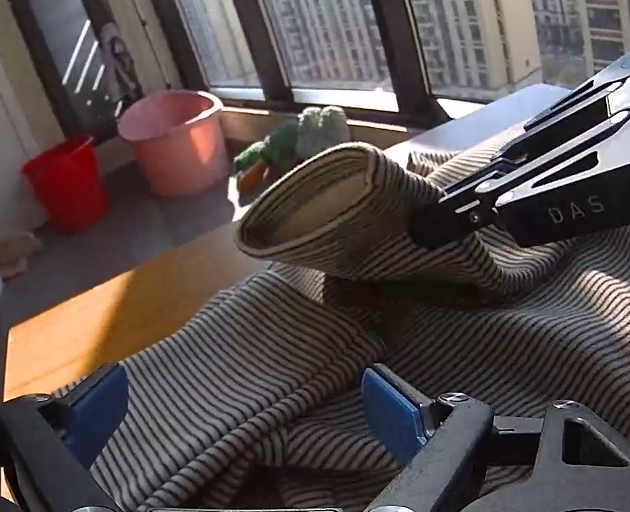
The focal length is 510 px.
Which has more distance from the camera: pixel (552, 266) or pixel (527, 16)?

Pixel (527, 16)

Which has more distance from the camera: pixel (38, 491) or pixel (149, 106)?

Pixel (149, 106)

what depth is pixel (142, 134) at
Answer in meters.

Approx. 1.99 m

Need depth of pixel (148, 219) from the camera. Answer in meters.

Approx. 1.84 m

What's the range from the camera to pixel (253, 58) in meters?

Approx. 1.85 m

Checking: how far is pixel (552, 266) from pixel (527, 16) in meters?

Approx. 1.06 m

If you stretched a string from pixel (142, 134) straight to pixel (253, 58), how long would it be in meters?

Approx. 0.57 m

